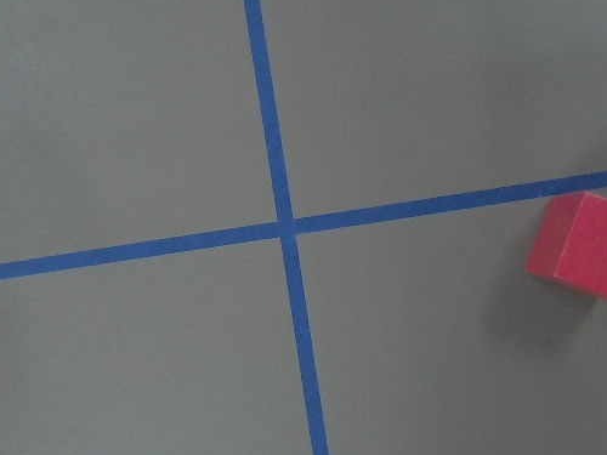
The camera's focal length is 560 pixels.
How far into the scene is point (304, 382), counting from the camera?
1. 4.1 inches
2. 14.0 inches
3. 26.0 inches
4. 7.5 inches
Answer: 2
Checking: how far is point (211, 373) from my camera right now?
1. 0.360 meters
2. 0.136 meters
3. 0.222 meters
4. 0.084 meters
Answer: 1
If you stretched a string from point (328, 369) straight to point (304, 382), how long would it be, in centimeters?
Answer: 1.8 centimeters
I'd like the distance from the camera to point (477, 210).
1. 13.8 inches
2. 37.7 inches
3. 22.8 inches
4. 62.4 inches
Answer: 1
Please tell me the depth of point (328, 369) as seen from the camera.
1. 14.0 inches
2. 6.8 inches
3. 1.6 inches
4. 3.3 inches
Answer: 1
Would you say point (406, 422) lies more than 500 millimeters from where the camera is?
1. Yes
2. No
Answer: 2
